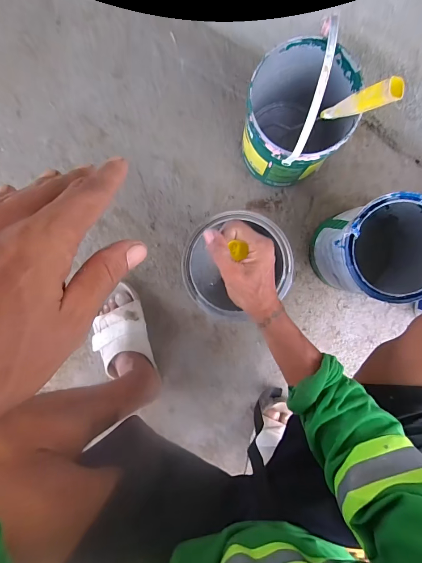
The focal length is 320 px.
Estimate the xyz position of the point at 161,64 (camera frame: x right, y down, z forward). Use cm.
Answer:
(-10.5, -45.9, 67.7)

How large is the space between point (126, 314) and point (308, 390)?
1.325 ft

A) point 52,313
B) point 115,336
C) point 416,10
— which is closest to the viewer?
point 52,313

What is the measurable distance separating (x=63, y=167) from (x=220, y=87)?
1.233 feet

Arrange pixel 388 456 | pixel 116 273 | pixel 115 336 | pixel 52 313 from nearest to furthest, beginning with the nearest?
pixel 52 313 → pixel 116 273 → pixel 388 456 → pixel 115 336

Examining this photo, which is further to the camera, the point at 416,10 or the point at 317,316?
the point at 317,316

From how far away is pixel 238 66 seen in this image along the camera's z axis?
65.7 cm

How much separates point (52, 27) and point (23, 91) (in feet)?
0.48

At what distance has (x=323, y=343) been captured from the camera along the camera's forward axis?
27.14 inches

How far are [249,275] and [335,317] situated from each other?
0.41m

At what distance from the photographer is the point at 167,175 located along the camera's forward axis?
0.69 meters

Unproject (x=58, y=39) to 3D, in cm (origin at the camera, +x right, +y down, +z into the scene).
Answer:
(-32.6, -51.7, 68.1)

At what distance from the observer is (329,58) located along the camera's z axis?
0.39 meters

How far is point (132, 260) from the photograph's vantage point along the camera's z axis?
18.3cm

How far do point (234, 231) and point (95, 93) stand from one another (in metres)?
0.55

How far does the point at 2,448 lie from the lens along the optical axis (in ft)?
0.87

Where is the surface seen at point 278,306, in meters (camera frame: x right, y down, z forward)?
(0.082, 0.030, 0.385)

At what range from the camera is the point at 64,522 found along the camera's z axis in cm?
28.6

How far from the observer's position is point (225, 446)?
27.22 inches

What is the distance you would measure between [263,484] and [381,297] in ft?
1.04

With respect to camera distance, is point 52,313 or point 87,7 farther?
point 87,7

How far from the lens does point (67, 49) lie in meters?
0.68

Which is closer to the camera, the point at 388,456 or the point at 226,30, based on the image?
the point at 388,456
